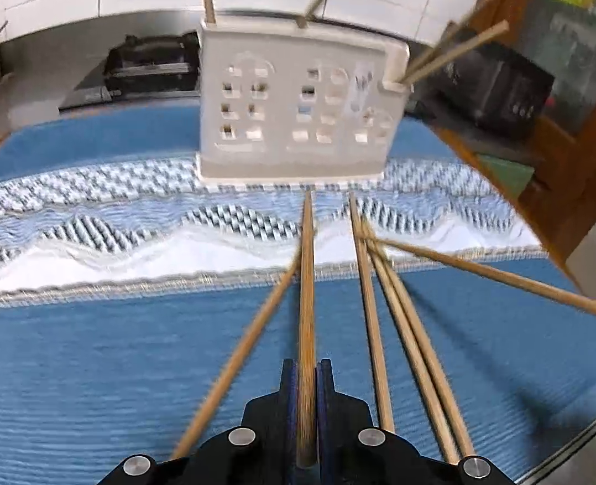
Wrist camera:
**Question:** Depth to the spot at [451, 386], please. Report lengths in centimeters.
**Answer:** Around 19.2 centimetres.

**Question:** Distance of the spot at [532, 416] from camera < 8.1 centimetres? Write 1 for yes and 0 for no.
**Answer:** 0

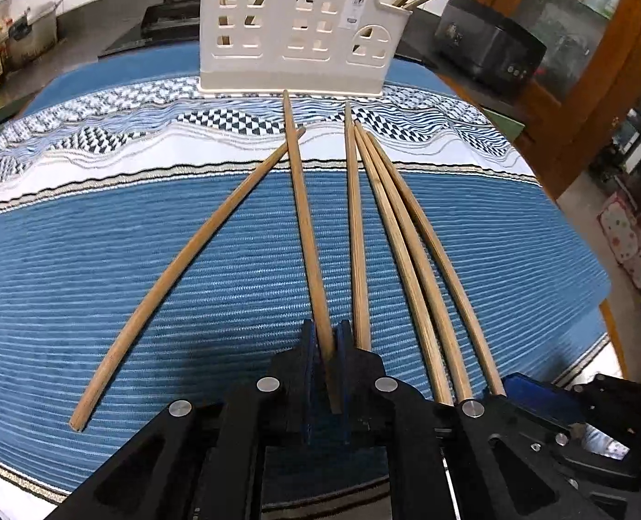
**Question:** Depth to the spot at [453, 163], please. Report lengths in centimeters.
**Answer:** Around 22.5 centimetres.

**Question:** Distance of the spot at [345, 225] from camera < 7 centimetres? Write 1 for yes and 0 for no.
**Answer:** 0

